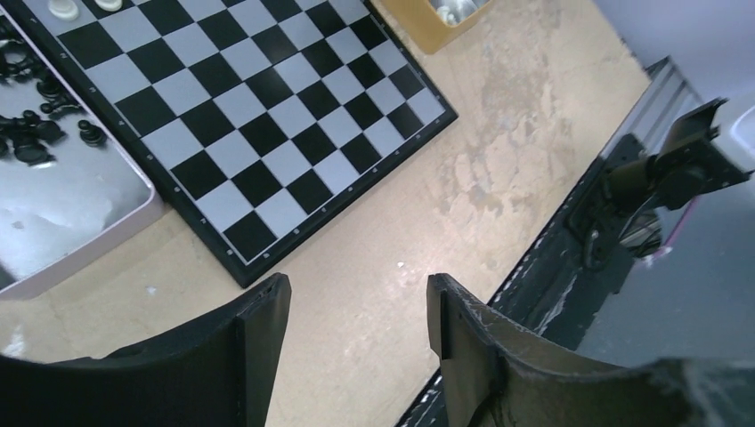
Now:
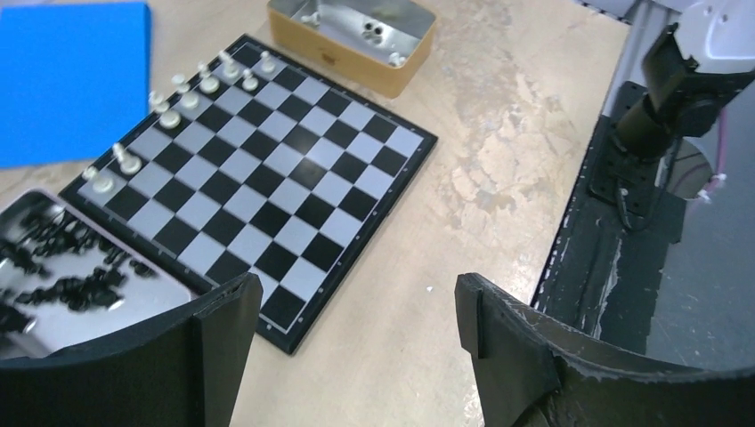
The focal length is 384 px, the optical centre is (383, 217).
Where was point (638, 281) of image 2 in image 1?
[576, 317]
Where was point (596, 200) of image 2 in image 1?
[569, 233]
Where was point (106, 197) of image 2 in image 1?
[64, 25]
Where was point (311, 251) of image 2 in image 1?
[298, 186]
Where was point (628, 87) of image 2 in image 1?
[629, 139]
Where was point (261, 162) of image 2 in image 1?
[271, 65]
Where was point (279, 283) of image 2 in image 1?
[254, 208]
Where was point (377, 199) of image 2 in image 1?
[382, 157]
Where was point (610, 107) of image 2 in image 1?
[609, 151]
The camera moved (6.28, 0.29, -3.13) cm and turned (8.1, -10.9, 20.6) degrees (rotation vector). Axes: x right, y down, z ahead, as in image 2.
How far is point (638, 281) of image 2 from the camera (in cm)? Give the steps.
Match in image 1: (576, 317)
Lens distortion: small
Corrected for the turn = (576, 317) rotated by (-8.1, 10.9, -20.6) degrees = (727, 291)
Shift in x = 727 - 638 = 89 px
Pixels from centre = 727 - 383 = 344 px
Depth = (focal length · move right - pixels from centre · move ahead) / shift = (384 · 6.28 - 344 · (-3.13)) / 89 = (2411.52 - (-1076.72)) / 89 = 3488.24 / 89 = 39.2 cm
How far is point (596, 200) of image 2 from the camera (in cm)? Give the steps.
Match in image 1: (569, 233)
Lens distortion: small
Corrected for the turn = (569, 233) rotated by (-8.1, 10.9, -20.6) degrees = (672, 203)
Shift in x = 672 - 596 = 76 px
Pixels from centre = 672 - 383 = 289 px
Depth = (focal length · move right - pixels from centre · move ahead) / shift = (384 · 6.28 - 289 · (-3.13)) / 76 = (2411.52 - (-904.57)) / 76 = 3316.09 / 76 = 43.6 cm
